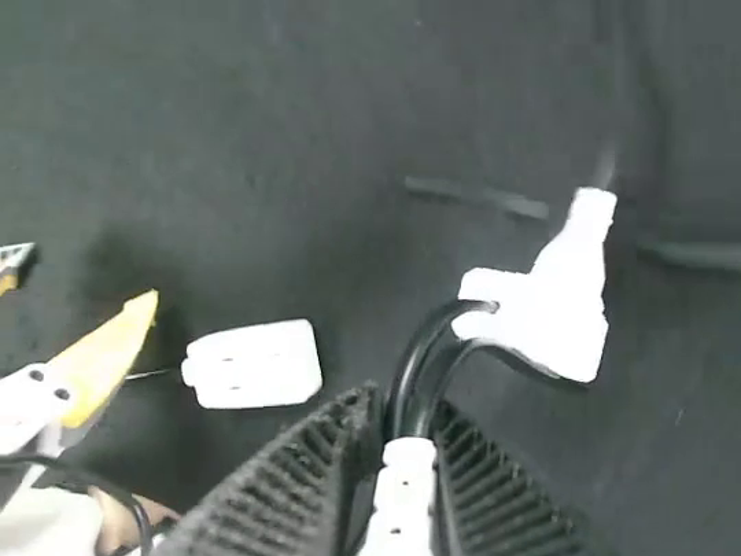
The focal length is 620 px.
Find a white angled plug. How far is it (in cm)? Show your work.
Position in the image: (261, 364)
Endpoints: (183, 377), (317, 359)
Apparent size = sqrt((317 - 183)^2 + (377 - 359)^2) = 135 px
Actual size: about 5.5 cm
Distance from the camera = focal length * actual size / apparent size = 620 * 5.5 / 135 = 25.3 cm
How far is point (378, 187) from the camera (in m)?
0.24
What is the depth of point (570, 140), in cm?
23.2
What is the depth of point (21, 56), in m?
0.25
